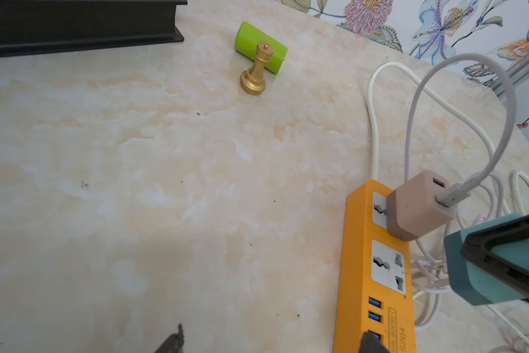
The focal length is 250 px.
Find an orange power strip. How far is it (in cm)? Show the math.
Location: (374, 307)
Opposite edges: (339, 280), (411, 279)
Size in the image = √((411 − 339)² + (280 − 279)²) = 72 px
Physical size ≈ 5.7 cm
Distance from the camera = focal length × physical size ÷ size in the image = 250 × 5.7 ÷ 72 = 19.8 cm
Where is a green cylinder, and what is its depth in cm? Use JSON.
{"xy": [250, 35], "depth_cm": 28.0}
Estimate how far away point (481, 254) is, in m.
0.144
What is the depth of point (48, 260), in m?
0.147
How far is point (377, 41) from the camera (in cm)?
52.0
